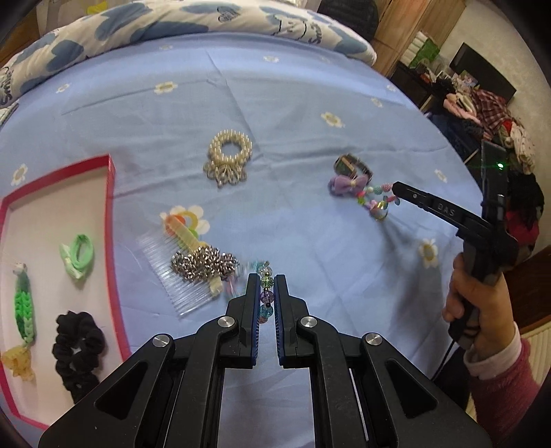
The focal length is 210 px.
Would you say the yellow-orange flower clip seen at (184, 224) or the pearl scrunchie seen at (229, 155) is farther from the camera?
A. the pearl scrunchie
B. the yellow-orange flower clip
A.
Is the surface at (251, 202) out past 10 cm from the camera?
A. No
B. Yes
B.
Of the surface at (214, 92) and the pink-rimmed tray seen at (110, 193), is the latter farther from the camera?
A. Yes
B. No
B.
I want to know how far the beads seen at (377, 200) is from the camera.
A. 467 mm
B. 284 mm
B.
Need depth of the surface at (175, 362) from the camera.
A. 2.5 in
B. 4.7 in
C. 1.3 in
A.
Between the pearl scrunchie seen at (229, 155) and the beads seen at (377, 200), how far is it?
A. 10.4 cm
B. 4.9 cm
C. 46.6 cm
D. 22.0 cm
D.
